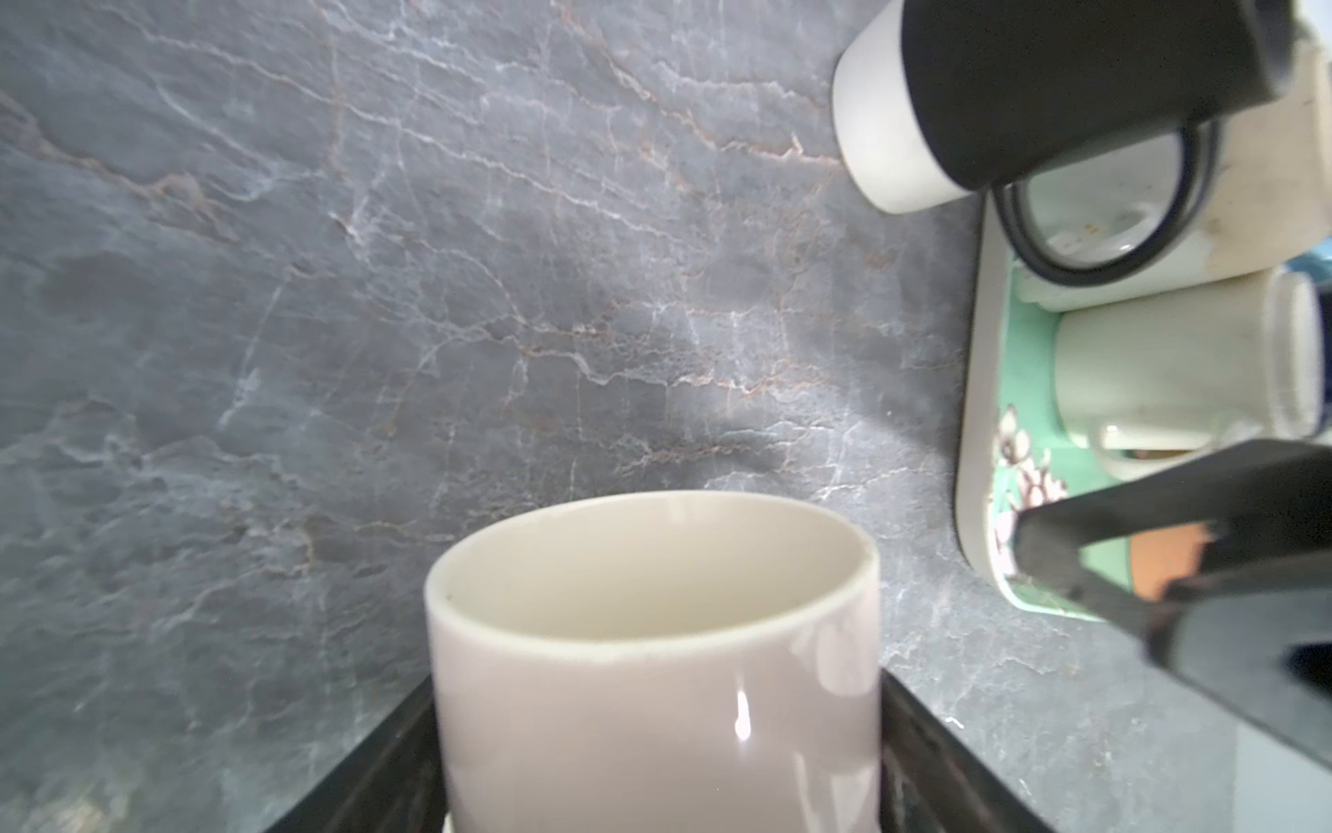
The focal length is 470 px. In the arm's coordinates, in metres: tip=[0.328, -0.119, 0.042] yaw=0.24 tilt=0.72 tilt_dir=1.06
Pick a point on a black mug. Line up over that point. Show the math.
Black mug: at (982, 94)
Spot straight below the gripper: (582, 626)
Offset right in the image ≈ 0.108 m
Offset up in the image ≈ 0.146 m
Image right, in the arm's axes = (cos(yaw), sin(yaw)) = (cos(0.24), sin(0.24)) = (0.971, 0.238)
Image up, in the arm's axes = (-sin(yaw), cos(yaw)) = (-0.238, 0.971)
Move = offset right × image right + offset up × image up = 0.108 × (0.971, 0.238) + 0.146 × (-0.238, 0.971) = (0.070, 0.167) m
New position = tip + move = (0.328, -0.119) + (0.070, 0.167) = (0.398, 0.048) m
Distance to move = √(0.070² + 0.167²) = 0.181 m
Lined up before moving (within 0.02 m)? 0.181 ≥ 0.02, so no
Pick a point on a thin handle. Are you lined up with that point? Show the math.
Thin handle: at (1200, 137)
Spot straight below the gripper: (582, 626)
Offset right in the image ≈ 0.145 m
Offset up in the image ≈ 0.125 m
Image right, in the arm's axes = (cos(yaw), sin(yaw)) = (cos(0.24), sin(0.24)) = (0.971, 0.238)
Image up, in the arm's axes = (-sin(yaw), cos(yaw)) = (-0.238, 0.971)
Move = offset right × image right + offset up × image up = 0.145 × (0.971, 0.238) + 0.125 × (-0.238, 0.971) = (0.111, 0.156) m
New position = tip + move = (0.328, -0.119) + (0.111, 0.156) = (0.439, 0.037) m
Distance to move = √(0.111² + 0.156²) = 0.191 m
Lined up (within 0.02 m)? 0.191 ≥ 0.02, so no
